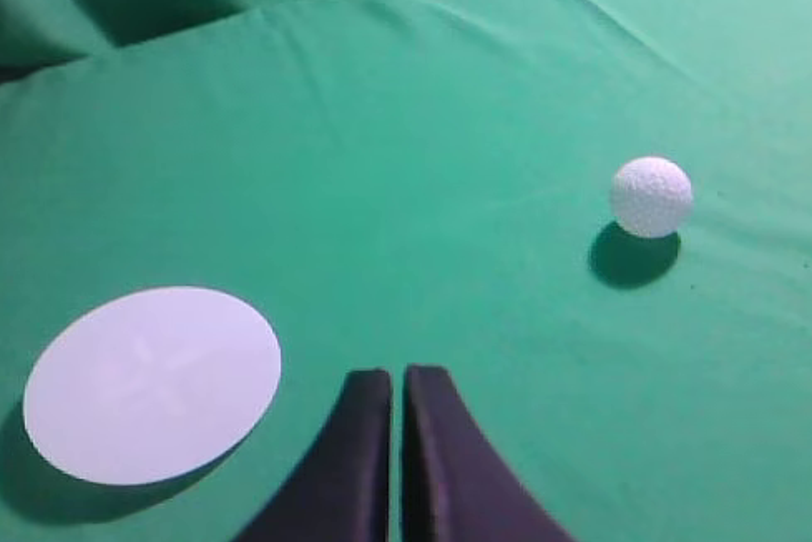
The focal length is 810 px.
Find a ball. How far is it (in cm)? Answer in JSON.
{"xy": [653, 197], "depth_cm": 39.7}
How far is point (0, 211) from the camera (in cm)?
53.8
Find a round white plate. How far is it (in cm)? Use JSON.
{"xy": [165, 374], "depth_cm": 39.2}
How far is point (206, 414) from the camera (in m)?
0.371
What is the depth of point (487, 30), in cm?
62.6
